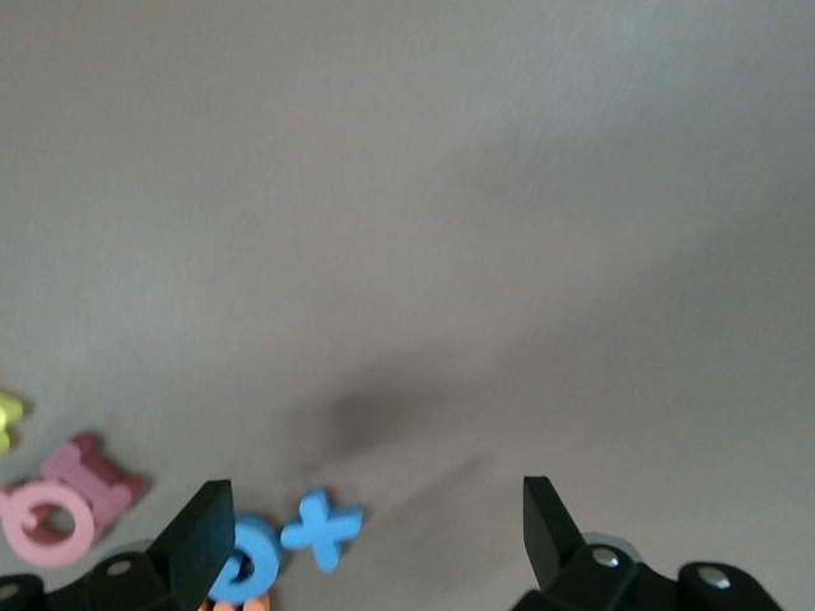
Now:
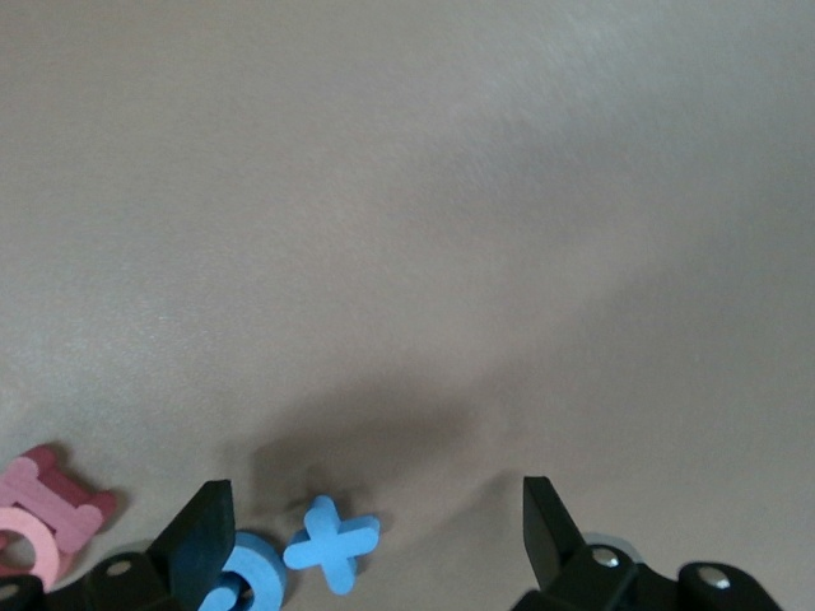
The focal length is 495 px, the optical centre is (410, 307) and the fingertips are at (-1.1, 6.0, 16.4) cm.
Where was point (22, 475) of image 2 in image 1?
[66, 456]
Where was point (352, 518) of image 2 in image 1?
[340, 506]
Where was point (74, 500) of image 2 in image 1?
[108, 480]
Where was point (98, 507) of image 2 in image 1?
[128, 487]
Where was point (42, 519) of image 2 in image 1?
[82, 494]
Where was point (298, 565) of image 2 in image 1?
[291, 547]
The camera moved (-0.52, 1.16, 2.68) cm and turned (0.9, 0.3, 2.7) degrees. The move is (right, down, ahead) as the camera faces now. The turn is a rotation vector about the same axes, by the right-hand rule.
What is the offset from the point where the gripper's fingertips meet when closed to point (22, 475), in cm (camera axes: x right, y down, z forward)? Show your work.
Match in image 1: (66, 456)
Lens distortion: small
Corrected for the turn = (66, 456) rotated by (-0.9, -0.3, -2.7) degrees = (68, 481)
Parallax in x = 68 − 22 = 46 px
Pixels from centre = 68 − 410 = -342 px
Depth = (focal length × move right − pixels from centre × move ahead) / parallax = (495 × (-0.52) − (-342) × 2.68) / 46 = (-257.4 − (-916.56)) / 46 = 659.16 / 46 = 14.3 cm
Right of the camera ≈ -11.4 cm
Down from the camera ≈ 4.9 cm
Offset = (right, down, depth) − fingertips = (-11.4, 4.9, 14.3) − (-1.1, 6.0, 16.4) = (-10.3, -1.1, -2.1) cm
If I closed now, would that point be between the fingertips? no
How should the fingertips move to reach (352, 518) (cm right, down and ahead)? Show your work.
Match in image 1: (340, 506)
Lens distortion: small
Corrected for the turn = (340, 506) rotated by (-0.9, -0.3, -2.7) degrees = (347, 518)
Parallax in x = 347 − 352 = -5 px, too small to triangulate
Depth ≈ 15.8 cm
Right of the camera = (x − centre x) × depth / focal length = (352 − 410) × 15.8 / 495 = -1.9 cm
Down from the camera = (y − centre y) × depth / focal length = (518 − 307) × 15.8 / 495 = 6.7 cm
Offset = (right, down, depth) − fingertips = (-1.9, 6.7, 15.8) − (-1.1, 6.0, 16.4) = (-0.8, 0.7, -0.6) cm
If I closed now, would that point be between the fingertips? yes
